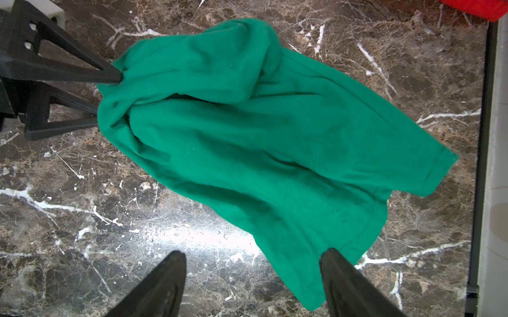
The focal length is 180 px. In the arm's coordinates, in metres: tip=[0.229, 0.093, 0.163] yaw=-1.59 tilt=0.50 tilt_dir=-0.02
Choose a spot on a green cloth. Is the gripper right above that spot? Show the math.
Green cloth: at (268, 138)
Going straight down, the gripper lands at: (254, 202)
Gap right in the picture: about 0.018 m
Gap up in the picture: about 0.080 m
Picture right, in the arm's axes = (cos(yaw), sin(yaw)) = (cos(-1.59), sin(-1.59)) = (-0.019, -1.000)
Picture up, in the arm's axes = (-sin(yaw), cos(yaw)) = (1.000, -0.019)
Move = gap right * picture right + gap up * picture up = 0.018 * (-0.019, -1.000) + 0.080 * (1.000, -0.019) = (0.080, -0.020) m
Target = tip + move = (0.229, 0.093) + (0.080, -0.020) = (0.309, 0.073) m
Length of the move = sqrt(0.080^2 + (-0.020)^2) = 0.082 m
Lined up (within 0.02 m)? 0.082 >= 0.02, so no
